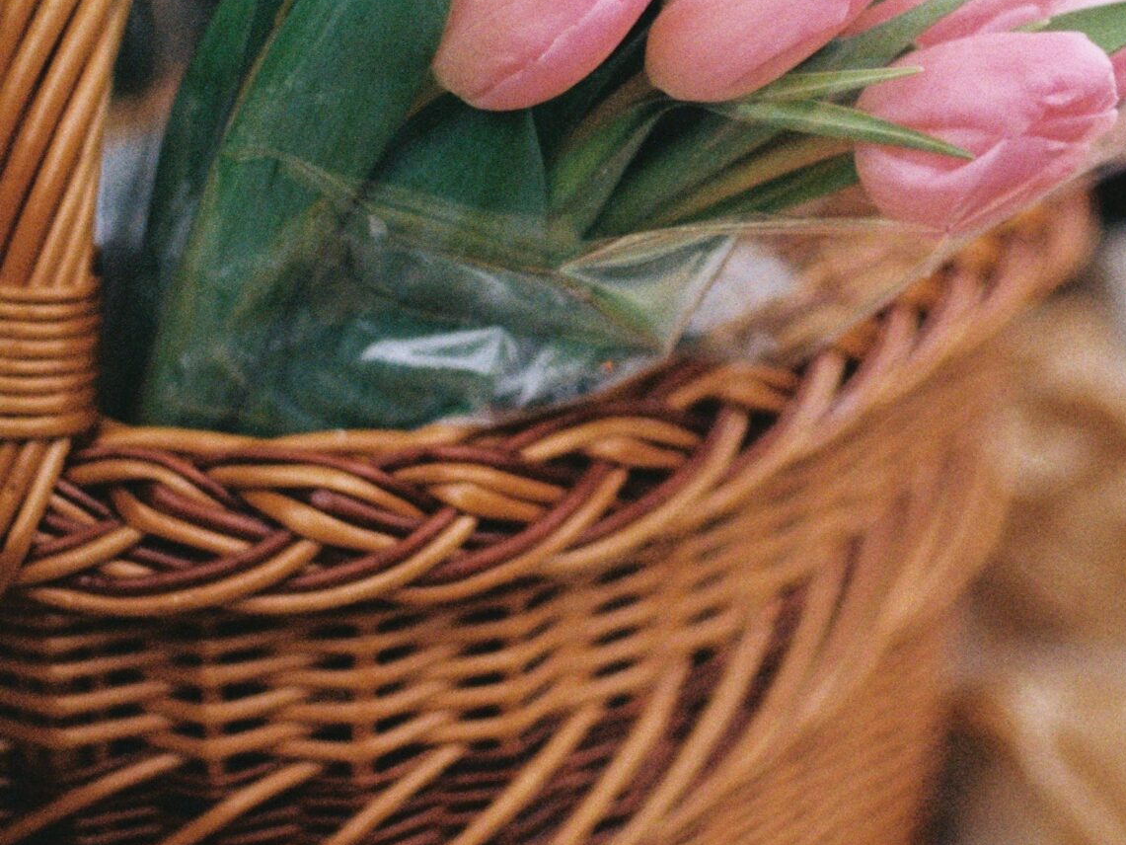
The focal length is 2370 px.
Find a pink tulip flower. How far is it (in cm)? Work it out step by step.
Pixel: (992, 121)
Opposite edges: (865, 191), (1108, 61)
Span in pixels = √((1108 - 865)² + (191 - 61)²) = 276 px
Real span ≈ 5.5 cm
Depth = focal length · real span / span in pixels = 2370 · 5.5 / 276 = 47.2 cm
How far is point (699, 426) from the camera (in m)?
0.527
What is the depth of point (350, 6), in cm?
48.4
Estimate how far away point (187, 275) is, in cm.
50.4
